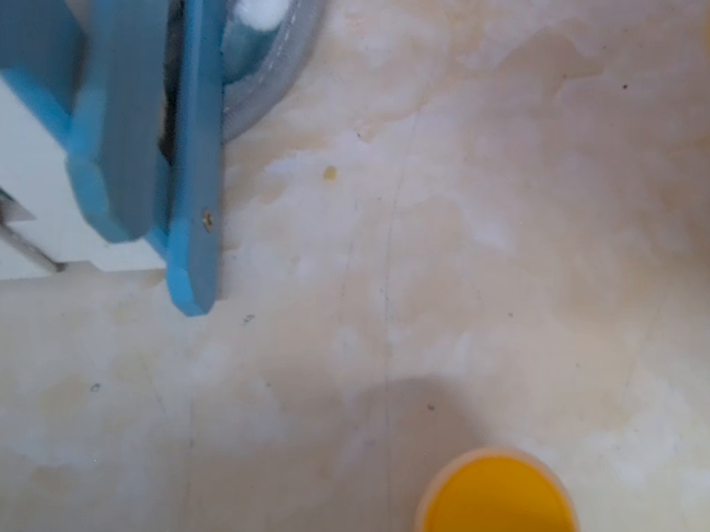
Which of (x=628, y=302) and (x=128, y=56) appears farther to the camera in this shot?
(x=628, y=302)

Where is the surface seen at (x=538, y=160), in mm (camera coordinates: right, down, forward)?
(66, -35, 168)

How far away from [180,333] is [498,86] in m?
0.137

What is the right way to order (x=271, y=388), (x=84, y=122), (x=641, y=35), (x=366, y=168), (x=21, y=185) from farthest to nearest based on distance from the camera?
(x=641, y=35) → (x=366, y=168) → (x=271, y=388) → (x=21, y=185) → (x=84, y=122)

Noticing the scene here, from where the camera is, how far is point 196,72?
0.510 feet

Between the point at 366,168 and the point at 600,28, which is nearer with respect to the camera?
the point at 366,168

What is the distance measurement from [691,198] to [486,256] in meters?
0.080

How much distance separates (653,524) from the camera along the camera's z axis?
0.374ft

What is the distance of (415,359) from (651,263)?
0.281ft

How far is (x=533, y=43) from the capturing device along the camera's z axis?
19.2 cm

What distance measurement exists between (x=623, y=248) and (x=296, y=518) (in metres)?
0.127

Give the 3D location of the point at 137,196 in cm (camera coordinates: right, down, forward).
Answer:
(-4.1, -1.2, 10.7)

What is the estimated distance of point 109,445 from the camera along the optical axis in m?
0.137

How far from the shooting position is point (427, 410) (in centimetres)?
13.3

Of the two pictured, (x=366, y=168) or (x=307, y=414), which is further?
(x=366, y=168)

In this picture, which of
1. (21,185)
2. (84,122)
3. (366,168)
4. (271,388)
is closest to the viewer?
(84,122)

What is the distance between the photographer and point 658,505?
116 mm

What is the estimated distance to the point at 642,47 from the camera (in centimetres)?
18.9

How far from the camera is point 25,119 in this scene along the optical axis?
0.101m

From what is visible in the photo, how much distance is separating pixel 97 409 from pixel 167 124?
75 mm

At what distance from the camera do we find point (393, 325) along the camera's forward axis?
0.474ft

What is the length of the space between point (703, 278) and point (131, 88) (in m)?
0.167

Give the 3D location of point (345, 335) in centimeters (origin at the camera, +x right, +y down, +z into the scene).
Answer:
(-0.2, 2.0, 14.5)
